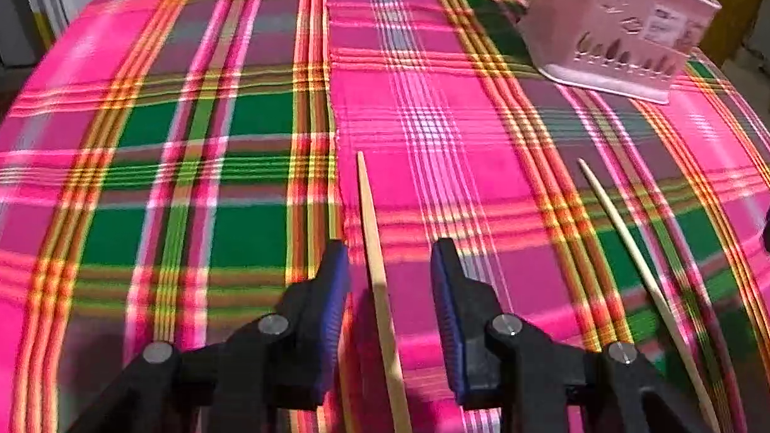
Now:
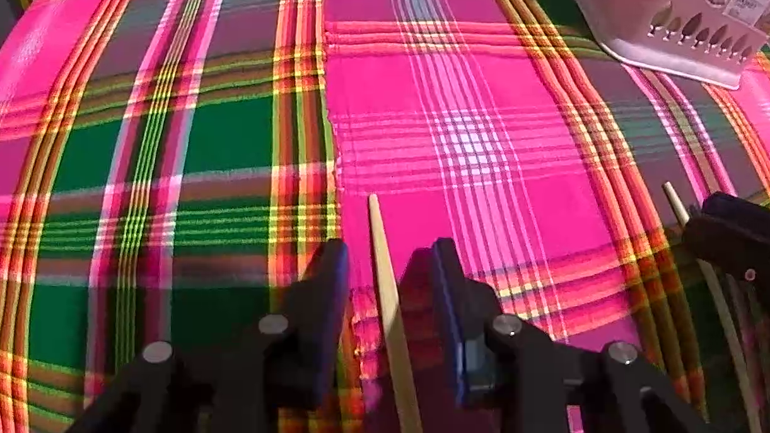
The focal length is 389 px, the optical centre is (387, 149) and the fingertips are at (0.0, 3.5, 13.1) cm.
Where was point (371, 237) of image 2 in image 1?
[358, 177]
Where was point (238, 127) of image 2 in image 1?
[268, 109]
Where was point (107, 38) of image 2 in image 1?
[158, 46]
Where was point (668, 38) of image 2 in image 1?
[593, 61]
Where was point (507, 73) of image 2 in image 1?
[460, 86]
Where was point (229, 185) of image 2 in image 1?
[262, 143]
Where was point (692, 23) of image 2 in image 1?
[612, 47]
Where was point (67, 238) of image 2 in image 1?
[130, 177]
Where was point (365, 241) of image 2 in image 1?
[354, 179]
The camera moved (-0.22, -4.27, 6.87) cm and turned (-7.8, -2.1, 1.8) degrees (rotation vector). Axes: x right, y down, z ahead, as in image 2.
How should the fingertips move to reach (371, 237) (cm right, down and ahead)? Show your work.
Match in image 1: (358, 177)
Lens distortion: small
Without the rotation = (358, 177) rotated by (7.8, 2.1, -1.8) degrees = (372, 125)
Disparity in y = 125 − 237 = -112 px
Pixels from centre = 125 − 149 = -24 px
Depth = (focal length × move down − pixels from centre × move ahead) / disparity = (389 × (-4.27) − (-24) × 6.87) / (-112) = (-1661.03 − (-164.88)) / (-112) = -1496.15 / (-112) = 13.4 cm
Right of the camera = (x − centre x) × depth / focal length = (371 − 387) × 13.4 / 389 = -0.6 cm
Down from the camera = (y − centre y) × depth / focal length = (237 − 149) × 13.4 / 389 = 3.0 cm
Offset = (right, down, depth) − fingertips = (-0.6, 3.0, 13.4) − (0.0, 3.5, 13.1) = (-0.6, -0.5, 0.3) cm
If I closed now, would that point be between the fingertips? yes
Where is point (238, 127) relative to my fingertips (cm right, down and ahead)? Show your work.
Match in image 1: (268, 109)
Lens distortion: small
Without the rotation = (268, 109) rotated by (7.8, 2.1, -1.8) degrees = (279, 59)
Disparity in y = 59 − 127 = -68 px
Pixels from centre = 59 − 149 = -90 px
Depth = (focal length × move down − pixels from centre × move ahead) / disparity = (389 × (-4.27) − (-90) × 6.87) / (-68) = (-1661.03 − (-618.3)) / (-68) = -1042.73 / (-68) = 15.3 cm
Right of the camera ≈ -6.2 cm
Down from the camera ≈ -0.9 cm
Offset = (right, down, depth) − fingertips = (-6.2, -0.9, 15.3) − (0.0, 3.5, 13.1) = (-6.2, -4.4, 2.2) cm
If I closed now, would that point be between the fingertips? no
